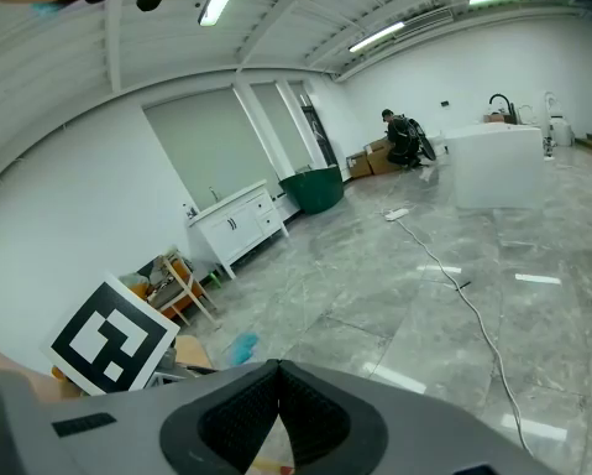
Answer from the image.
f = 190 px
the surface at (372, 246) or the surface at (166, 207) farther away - the surface at (166, 207)
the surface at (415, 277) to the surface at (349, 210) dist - 1.56 m
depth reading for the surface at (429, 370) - 0.47 m
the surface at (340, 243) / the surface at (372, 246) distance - 0.33 m
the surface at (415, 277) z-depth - 0.91 m
